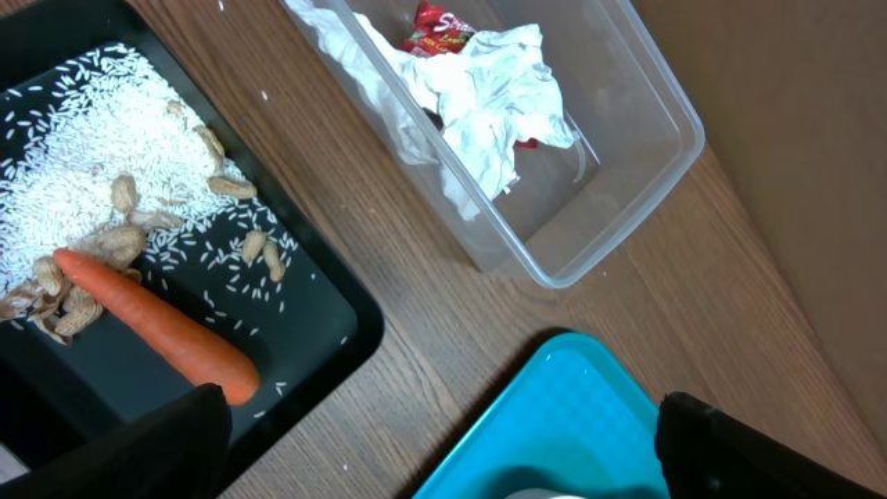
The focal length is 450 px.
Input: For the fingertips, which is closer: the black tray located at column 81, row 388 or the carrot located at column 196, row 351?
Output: the carrot
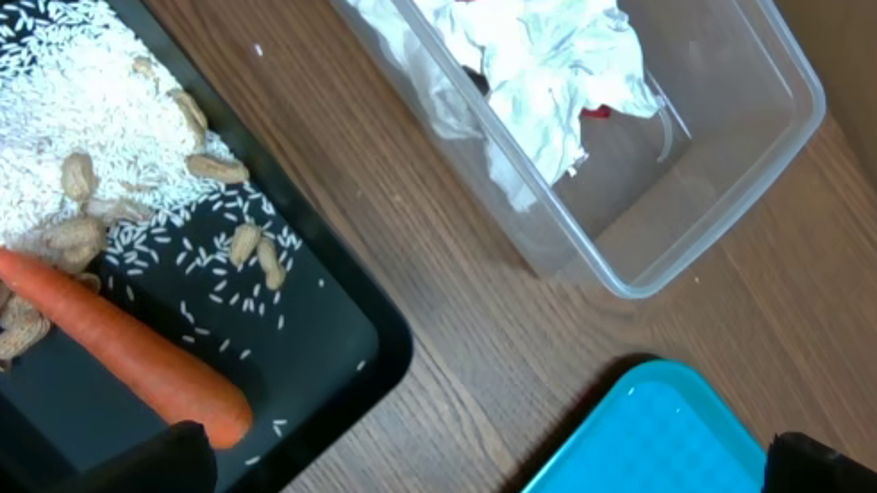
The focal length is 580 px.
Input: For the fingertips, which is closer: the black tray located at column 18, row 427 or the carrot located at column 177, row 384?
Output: the carrot
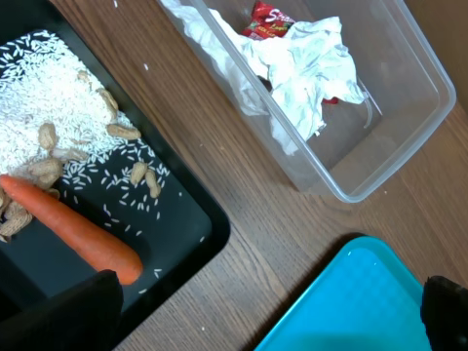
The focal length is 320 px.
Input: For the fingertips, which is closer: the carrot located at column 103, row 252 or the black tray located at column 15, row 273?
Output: the carrot
